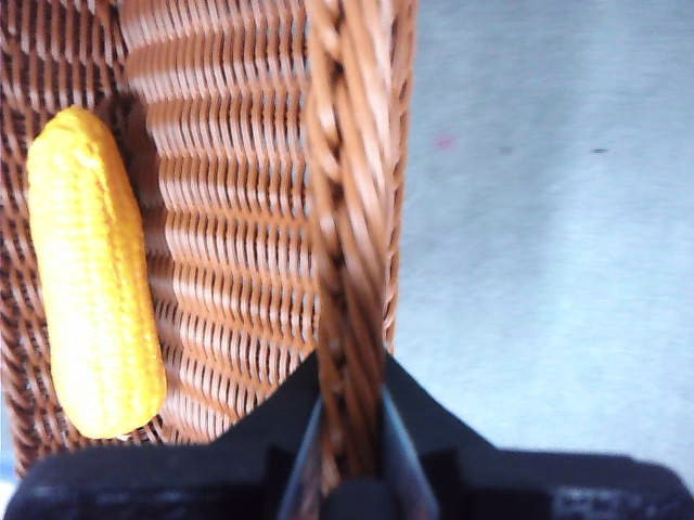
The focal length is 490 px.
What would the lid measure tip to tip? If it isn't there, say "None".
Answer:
None
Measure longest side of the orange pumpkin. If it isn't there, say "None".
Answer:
None
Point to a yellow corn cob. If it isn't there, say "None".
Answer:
(93, 271)
